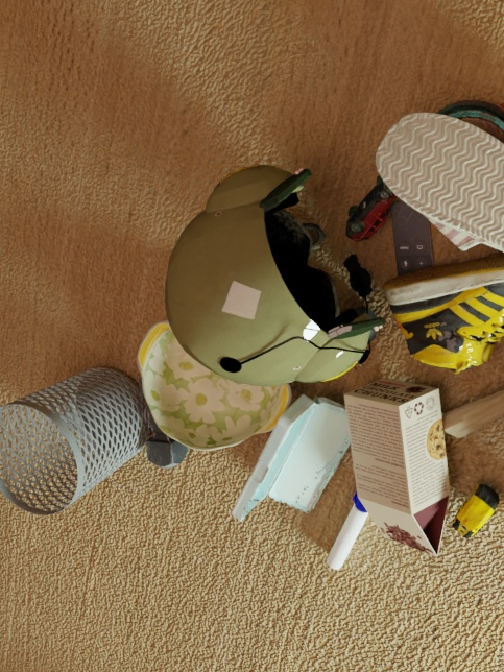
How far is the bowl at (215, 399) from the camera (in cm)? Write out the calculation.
Edges: (137, 354), (275, 425)
True size across the view ≈ 20.2 cm
Apparent size = sqrt((275 - 137)^2 + (425 - 354)^2) = 155 px
Focal length ≈ 960 px
Distance from the camera = focal length * true size / apparent size = 960 * 20.2 / 155 = 125.1 cm
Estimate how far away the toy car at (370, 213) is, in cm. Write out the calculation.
Edges: (390, 190), (347, 236)
True size across the view ≈ 7.4 cm
Apparent size = sqrt((390 - 347)^2 + (236 - 190)^2) = 63 px
Distance from the camera = focal length * true size / apparent size = 960 * 7.4 / 63 = 112.8 cm
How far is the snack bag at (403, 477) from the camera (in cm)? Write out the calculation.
Edges: (392, 380), (413, 548)
True size across the view ≈ 20.8 cm
Apparent size = sqrt((413 - 392)^2 + (548 - 380)^2) = 169 px
Distance from the camera = focal length * true size / apparent size = 960 * 20.8 / 169 = 118.2 cm
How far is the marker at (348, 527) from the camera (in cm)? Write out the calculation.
Edges: (361, 502), (333, 570)
True size across the view ≈ 9.8 cm
Apparent size = sqrt((361 - 333)^2 + (570 - 502)^2) = 74 px
Distance from the camera = focal length * true size / apparent size = 960 * 9.8 / 74 = 127.1 cm
